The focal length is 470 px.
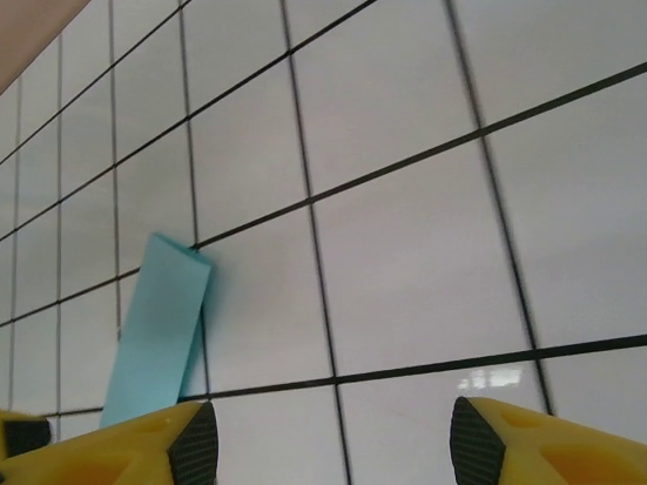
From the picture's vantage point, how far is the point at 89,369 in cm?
38.0

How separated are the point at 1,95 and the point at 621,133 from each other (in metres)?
0.708

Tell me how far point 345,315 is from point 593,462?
17.6 cm

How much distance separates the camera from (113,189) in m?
0.396

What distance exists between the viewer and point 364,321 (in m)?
0.235

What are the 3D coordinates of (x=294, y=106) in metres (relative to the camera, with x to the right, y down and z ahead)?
(-0.018, -0.083, 0.285)

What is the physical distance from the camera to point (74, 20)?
490 millimetres

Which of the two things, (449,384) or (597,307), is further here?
(449,384)

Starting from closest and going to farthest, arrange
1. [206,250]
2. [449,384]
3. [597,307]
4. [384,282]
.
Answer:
[597,307] → [449,384] → [384,282] → [206,250]

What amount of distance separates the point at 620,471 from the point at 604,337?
0.128 metres

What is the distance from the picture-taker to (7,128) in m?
0.563

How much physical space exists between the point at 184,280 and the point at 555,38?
25.9 centimetres

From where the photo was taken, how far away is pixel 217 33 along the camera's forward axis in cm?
34.0

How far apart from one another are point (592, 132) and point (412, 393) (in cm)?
13.6

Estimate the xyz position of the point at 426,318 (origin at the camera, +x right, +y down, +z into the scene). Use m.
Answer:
(0.048, 0.036, 0.215)

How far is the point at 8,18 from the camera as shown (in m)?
0.529

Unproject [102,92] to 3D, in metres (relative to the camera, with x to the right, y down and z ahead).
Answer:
(-0.206, -0.140, 0.432)

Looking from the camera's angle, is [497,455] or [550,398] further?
[550,398]

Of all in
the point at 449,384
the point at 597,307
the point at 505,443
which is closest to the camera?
the point at 505,443

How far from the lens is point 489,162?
0.209 meters

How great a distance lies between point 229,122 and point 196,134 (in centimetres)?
3.4

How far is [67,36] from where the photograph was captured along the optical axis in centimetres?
49.4
